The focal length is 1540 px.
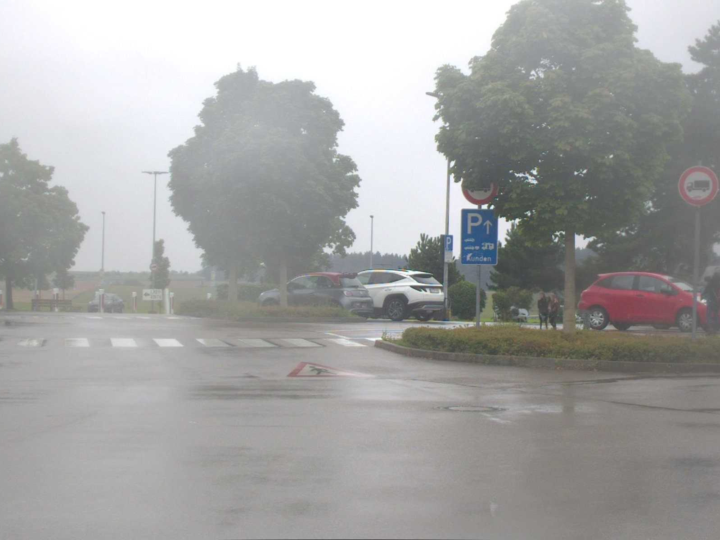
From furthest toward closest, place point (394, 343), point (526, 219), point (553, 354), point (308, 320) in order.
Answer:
point (308, 320), point (394, 343), point (526, 219), point (553, 354)

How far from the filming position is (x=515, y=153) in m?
23.6

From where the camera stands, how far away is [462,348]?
24.0 m

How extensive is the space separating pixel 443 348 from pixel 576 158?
3.68 metres

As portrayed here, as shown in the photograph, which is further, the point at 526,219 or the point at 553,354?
the point at 526,219

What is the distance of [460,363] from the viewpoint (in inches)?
919

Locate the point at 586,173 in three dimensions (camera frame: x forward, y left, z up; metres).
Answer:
(23.81, -3.49, 1.47)

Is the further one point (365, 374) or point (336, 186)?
point (336, 186)

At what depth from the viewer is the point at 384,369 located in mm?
21921

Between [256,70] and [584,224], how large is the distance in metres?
31.9

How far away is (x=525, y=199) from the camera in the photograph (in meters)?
24.1

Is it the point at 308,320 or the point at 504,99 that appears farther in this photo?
the point at 308,320

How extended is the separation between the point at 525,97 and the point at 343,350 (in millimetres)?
5442

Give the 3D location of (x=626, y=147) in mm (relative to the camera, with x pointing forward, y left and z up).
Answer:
(23082, -3984, 1812)

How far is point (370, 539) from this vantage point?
326 inches

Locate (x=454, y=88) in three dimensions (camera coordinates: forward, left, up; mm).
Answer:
(24446, -1500, 2849)

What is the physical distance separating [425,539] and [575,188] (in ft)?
52.0

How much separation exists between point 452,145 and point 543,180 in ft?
5.03

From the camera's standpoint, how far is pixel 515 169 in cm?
2464

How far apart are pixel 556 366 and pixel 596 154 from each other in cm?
318

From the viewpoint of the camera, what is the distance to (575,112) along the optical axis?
22.7m

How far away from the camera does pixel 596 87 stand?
920 inches

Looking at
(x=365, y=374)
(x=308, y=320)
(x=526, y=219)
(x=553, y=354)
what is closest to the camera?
(x=365, y=374)
